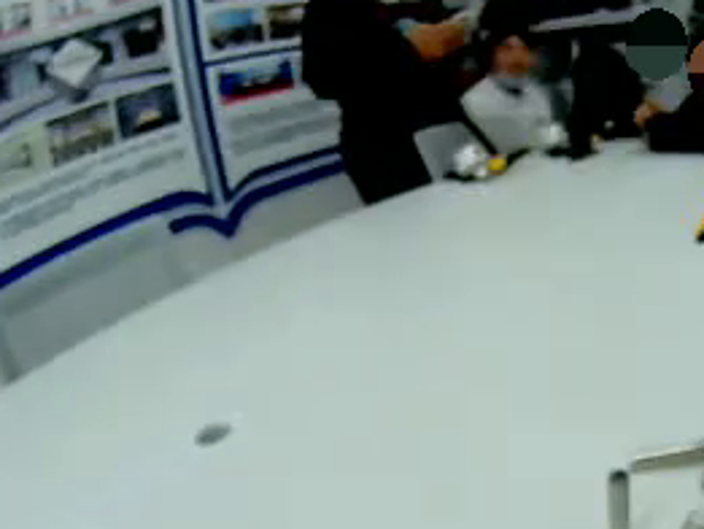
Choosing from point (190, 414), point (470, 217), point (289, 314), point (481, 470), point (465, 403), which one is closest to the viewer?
point (481, 470)

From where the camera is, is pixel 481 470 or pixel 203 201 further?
pixel 203 201

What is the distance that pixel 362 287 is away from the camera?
0.812 metres

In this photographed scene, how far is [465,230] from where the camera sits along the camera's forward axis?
0.970 metres

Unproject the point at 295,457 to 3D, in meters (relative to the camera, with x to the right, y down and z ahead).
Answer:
(-0.051, 0.153, 0.450)

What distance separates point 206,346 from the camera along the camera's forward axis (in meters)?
0.750

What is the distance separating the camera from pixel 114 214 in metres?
2.069

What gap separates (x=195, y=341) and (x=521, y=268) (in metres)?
0.460

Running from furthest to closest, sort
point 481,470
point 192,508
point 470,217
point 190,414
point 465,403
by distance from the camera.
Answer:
point 470,217, point 190,414, point 465,403, point 192,508, point 481,470

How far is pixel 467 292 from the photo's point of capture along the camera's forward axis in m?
0.693

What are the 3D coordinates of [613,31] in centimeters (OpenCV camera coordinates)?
(109.7, -111.4, 226.9)

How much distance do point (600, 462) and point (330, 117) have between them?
244.3 cm

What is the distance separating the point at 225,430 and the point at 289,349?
163 mm

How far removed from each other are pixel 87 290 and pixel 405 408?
0.768 m

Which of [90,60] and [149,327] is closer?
[149,327]

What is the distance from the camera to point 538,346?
51.9 centimetres

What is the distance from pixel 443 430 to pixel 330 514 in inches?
4.54

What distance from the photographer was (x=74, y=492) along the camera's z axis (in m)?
0.486

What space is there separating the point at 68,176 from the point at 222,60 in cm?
77.3

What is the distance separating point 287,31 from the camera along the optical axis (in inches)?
95.74

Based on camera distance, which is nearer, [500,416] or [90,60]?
[500,416]

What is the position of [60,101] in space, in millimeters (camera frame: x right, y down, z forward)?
(-1114, -626, 1878)

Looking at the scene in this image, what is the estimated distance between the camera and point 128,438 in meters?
0.561
